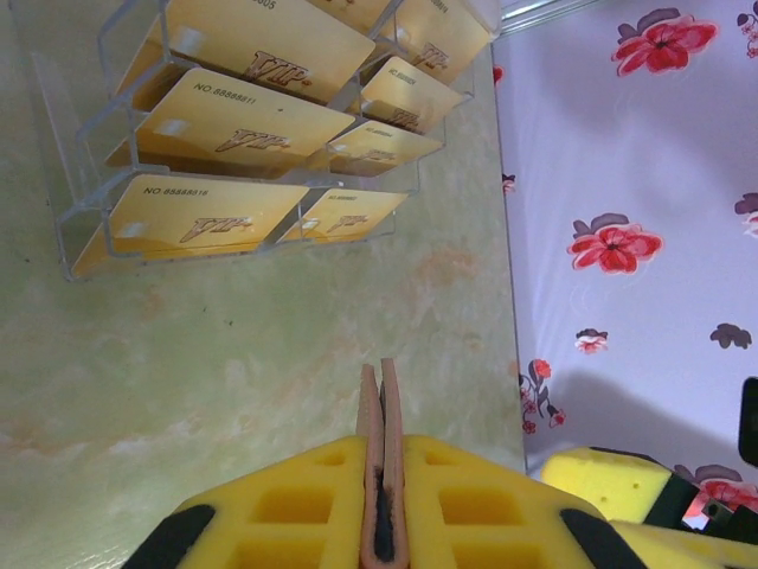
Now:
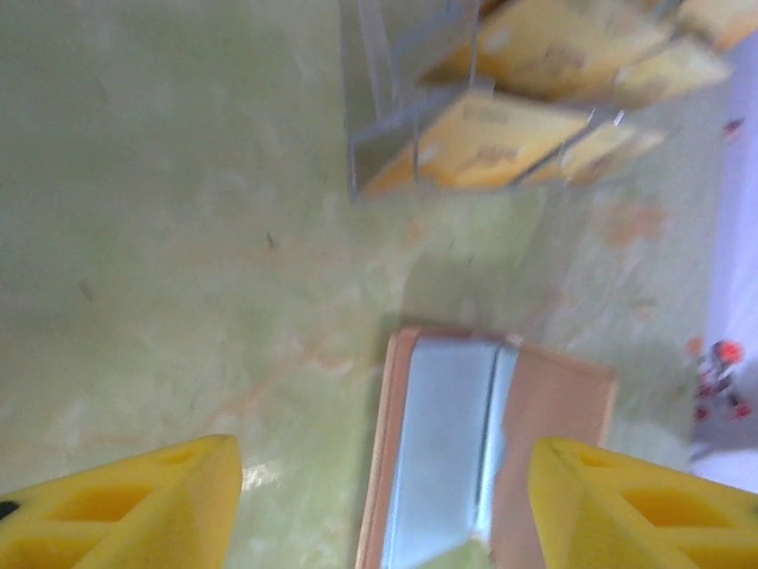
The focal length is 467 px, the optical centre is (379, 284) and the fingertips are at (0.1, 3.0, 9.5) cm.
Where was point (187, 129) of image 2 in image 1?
out of view
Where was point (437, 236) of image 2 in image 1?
[186, 303]
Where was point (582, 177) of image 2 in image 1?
[344, 233]
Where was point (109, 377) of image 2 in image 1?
out of view
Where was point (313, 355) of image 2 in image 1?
[24, 444]
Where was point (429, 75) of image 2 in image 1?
[110, 158]
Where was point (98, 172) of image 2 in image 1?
out of view
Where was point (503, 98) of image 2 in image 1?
[185, 175]
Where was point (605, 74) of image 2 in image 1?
[317, 146]
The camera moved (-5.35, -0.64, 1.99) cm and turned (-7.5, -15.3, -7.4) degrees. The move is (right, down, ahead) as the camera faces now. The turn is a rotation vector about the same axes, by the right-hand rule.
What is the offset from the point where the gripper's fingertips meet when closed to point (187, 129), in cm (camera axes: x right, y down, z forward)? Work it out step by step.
In image 1: out of view, so can't triangulate
Depth ≈ 12.6 cm
Right of the camera = (x − centre x) × depth / focal length = (187 − 379) × 12.6 / 467 = -5.2 cm
Down from the camera = (y − centre y) × depth / focal length = (129 − 284) × 12.6 / 467 = -4.2 cm
From the fingertips = (right, down, depth) − fingertips = (-5.2, -4.2, 12.6) − (0.1, 3.0, 9.5) = (-5.3, -7.2, 3.1) cm
Is that point where the fingertips would close? no
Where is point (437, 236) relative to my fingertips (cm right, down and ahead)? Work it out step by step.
In image 1: (186, 303)
Lens distortion: small
Corrected for the turn = (186, 303) rotated by (7.5, 15.3, 7.4) degrees = (323, 227)
Shift in x = 323 − 437 = -114 px
Pixels from centre = 323 − 379 = -56 px
Depth = (focal length × move right − pixels from centre × move ahead) / shift = (467 × (-5.35) − (-56) × 1.99) / (-114) = (-2498.45 − (-111.44)) / (-114) = -2387.01 / (-114) = 20.9 cm
Right of the camera = (x − centre x) × depth / focal length = (437 − 379) × 20.9 / 467 = 2.6 cm
Down from the camera = (y − centre y) × depth / focal length = (236 − 284) × 20.9 / 467 = -2.1 cm
From the fingertips = (right, down, depth) − fingertips = (2.6, -2.1, 20.9) − (0.1, 3.0, 9.5) = (2.5, -5.1, 11.4) cm
Is that point where the fingertips would close? no
